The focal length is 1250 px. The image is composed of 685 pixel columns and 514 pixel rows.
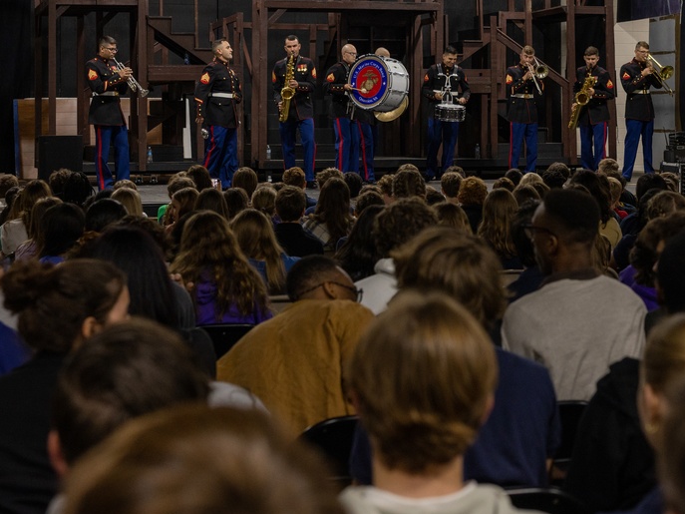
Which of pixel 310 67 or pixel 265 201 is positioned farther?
pixel 310 67

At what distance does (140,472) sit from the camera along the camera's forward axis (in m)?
0.88

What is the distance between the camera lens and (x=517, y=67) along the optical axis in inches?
572

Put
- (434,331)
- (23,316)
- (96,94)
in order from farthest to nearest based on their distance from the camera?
(96,94)
(23,316)
(434,331)

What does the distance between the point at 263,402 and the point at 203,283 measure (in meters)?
1.24

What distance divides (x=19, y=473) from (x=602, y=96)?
42.0 ft

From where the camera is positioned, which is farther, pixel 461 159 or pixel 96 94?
pixel 461 159

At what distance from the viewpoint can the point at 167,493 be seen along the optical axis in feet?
2.83

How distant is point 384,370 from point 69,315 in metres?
0.82

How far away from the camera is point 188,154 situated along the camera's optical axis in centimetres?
1529

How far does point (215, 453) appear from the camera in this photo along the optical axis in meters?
0.88

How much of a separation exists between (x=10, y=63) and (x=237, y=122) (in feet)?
12.4

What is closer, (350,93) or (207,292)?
(207,292)

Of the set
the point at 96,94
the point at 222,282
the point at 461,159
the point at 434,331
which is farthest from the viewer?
the point at 461,159

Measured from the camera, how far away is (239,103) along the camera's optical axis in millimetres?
13655

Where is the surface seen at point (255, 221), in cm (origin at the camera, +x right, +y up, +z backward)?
(-34, 14, -487)

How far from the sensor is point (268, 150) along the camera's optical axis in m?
15.5

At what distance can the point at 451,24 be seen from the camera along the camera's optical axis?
1677 centimetres

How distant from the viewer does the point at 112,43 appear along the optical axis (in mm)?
12443

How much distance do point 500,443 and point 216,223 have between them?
210cm

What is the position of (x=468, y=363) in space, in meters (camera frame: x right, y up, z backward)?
(0.17, -0.15, -1.71)

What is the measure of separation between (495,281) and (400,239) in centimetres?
163

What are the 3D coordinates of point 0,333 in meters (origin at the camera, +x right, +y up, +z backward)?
(-0.77, -0.17, -2.82)
